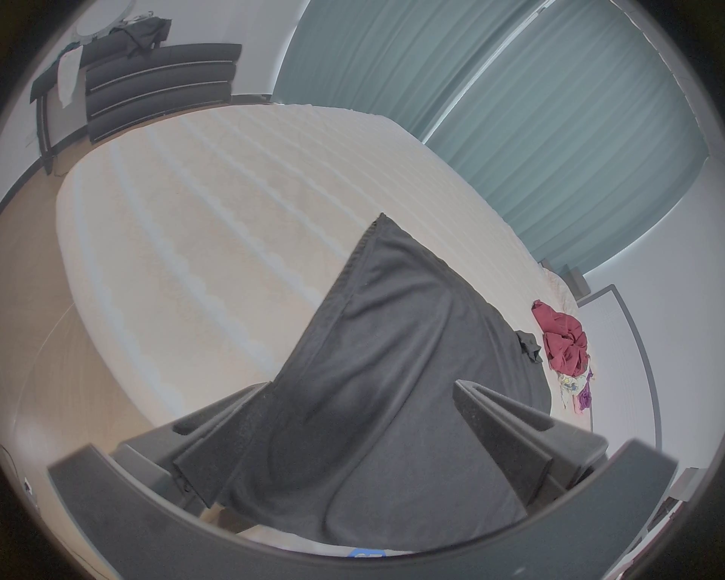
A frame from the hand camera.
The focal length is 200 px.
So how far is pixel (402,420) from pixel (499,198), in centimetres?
about 168.0 centimetres
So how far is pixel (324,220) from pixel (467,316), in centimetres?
about 27.5 centimetres
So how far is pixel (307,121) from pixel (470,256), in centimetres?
about 57.3 centimetres
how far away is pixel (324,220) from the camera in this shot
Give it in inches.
about 10.3 inches
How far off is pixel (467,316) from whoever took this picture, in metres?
about 0.306 metres
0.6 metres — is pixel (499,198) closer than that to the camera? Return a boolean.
false
